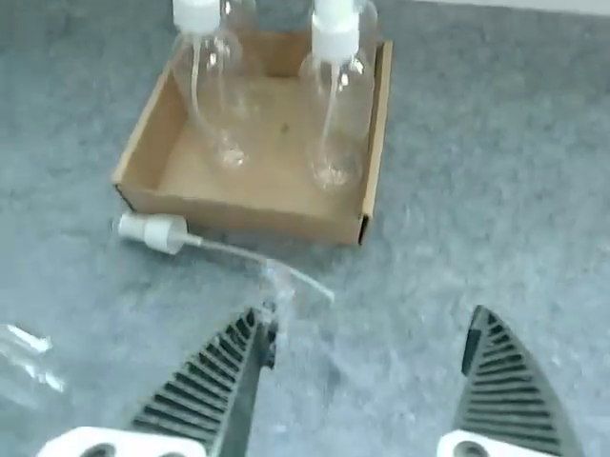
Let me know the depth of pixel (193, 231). 28.2cm
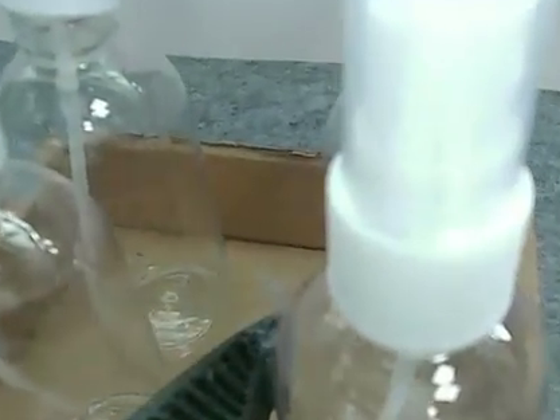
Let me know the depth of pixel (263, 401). 10.6cm
